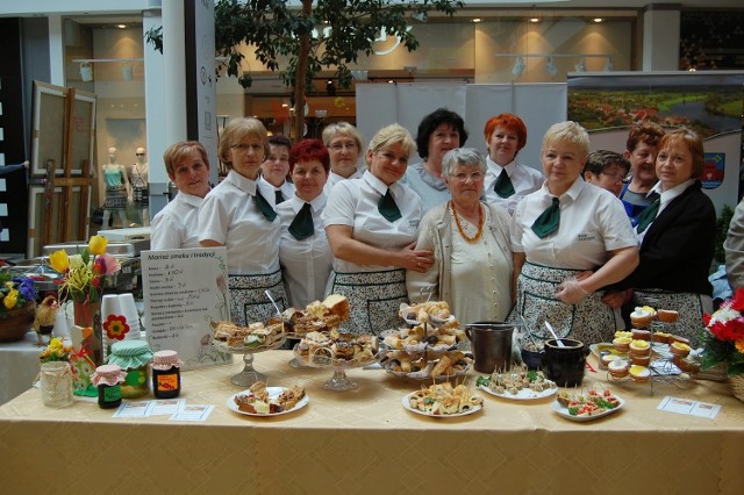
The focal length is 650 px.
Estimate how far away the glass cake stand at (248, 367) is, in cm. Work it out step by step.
Edges: (212, 341), (284, 341)
True span ≈ 23.6 cm
Apparent span = 284 - 212 = 72 px
Depth = focal length * true span / apparent span = 650 * 23.6 / 72 = 213.1 cm
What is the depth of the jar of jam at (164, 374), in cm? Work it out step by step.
Edges: (166, 349), (166, 398)
True span ≈ 15.0 cm
Apparent span = 398 - 349 = 49 px
Depth = focal length * true span / apparent span = 650 * 15.0 / 49 = 199.0 cm
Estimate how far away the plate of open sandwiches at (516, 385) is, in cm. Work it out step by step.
Edges: (475, 384), (556, 384)
True span ≈ 24.8 cm
Apparent span = 556 - 475 = 81 px
Depth = focal length * true span / apparent span = 650 * 24.8 / 81 = 199.0 cm
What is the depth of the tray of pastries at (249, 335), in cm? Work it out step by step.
Edges: (212, 336), (286, 334)
True span ≈ 23.4 cm
Apparent span = sqrt((286 - 212)^2 + (336 - 334)^2) = 74 px
Depth = focal length * true span / apparent span = 650 * 23.4 / 74 = 205.5 cm
